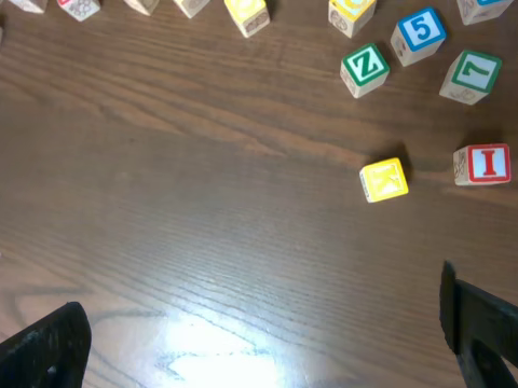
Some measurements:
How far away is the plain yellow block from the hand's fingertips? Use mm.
224 mm from the fingertips.
